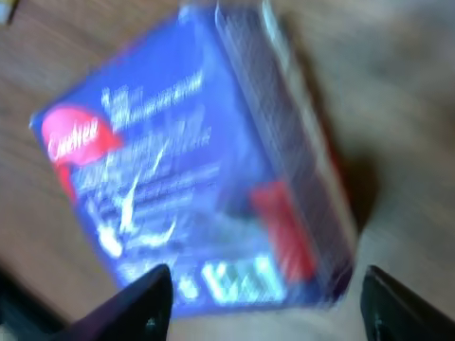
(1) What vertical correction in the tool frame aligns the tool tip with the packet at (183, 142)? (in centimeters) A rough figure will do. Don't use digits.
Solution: Up three centimetres.
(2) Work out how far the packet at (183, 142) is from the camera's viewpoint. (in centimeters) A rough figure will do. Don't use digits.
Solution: Eleven centimetres.
